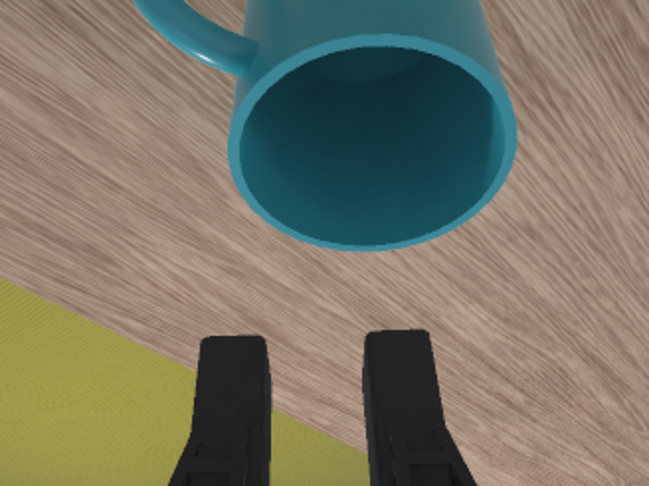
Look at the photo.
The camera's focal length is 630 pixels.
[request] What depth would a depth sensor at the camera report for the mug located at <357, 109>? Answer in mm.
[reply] 236 mm
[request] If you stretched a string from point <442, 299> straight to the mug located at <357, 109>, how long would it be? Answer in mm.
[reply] 166 mm
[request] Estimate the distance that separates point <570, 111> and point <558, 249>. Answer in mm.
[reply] 94 mm
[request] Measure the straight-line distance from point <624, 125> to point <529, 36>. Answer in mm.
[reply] 67 mm
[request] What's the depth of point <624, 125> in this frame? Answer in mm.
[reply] 269 mm
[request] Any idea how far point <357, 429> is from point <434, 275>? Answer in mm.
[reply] 210 mm
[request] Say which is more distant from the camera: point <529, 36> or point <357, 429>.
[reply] point <357, 429>
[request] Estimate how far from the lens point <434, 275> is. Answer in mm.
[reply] 350 mm
